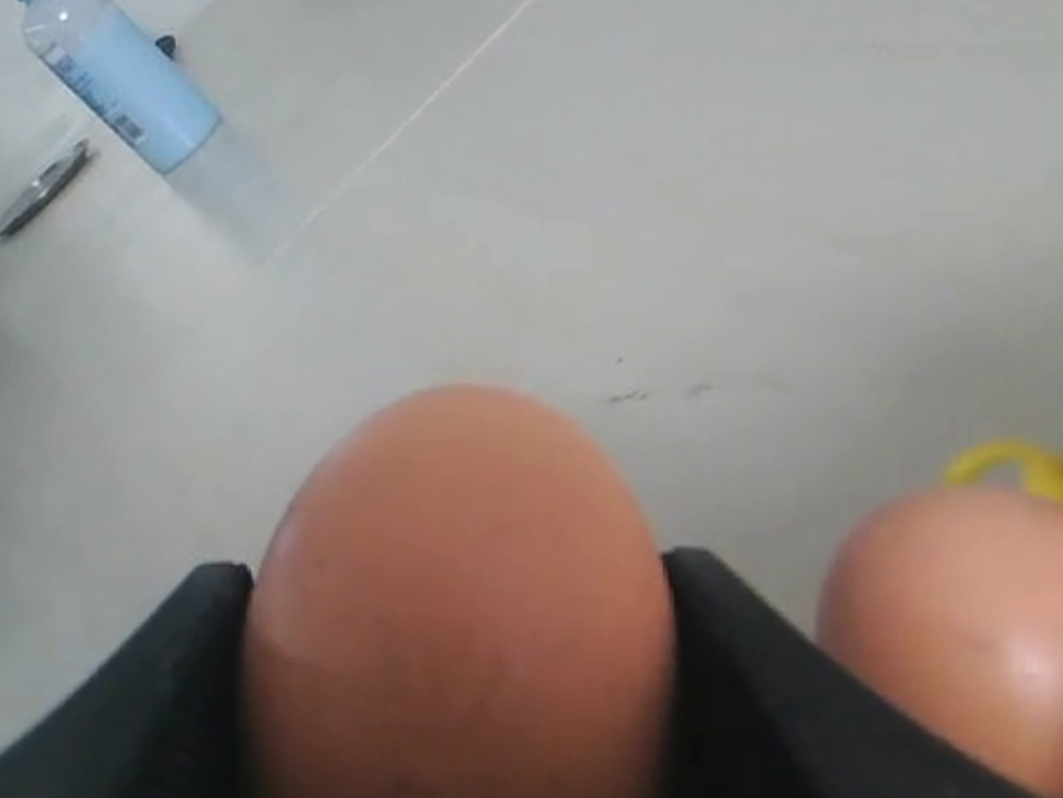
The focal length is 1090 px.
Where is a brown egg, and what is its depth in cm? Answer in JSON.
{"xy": [463, 647], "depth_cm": 8.7}
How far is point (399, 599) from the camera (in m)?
0.090
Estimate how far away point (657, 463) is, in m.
0.291
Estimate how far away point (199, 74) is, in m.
1.356
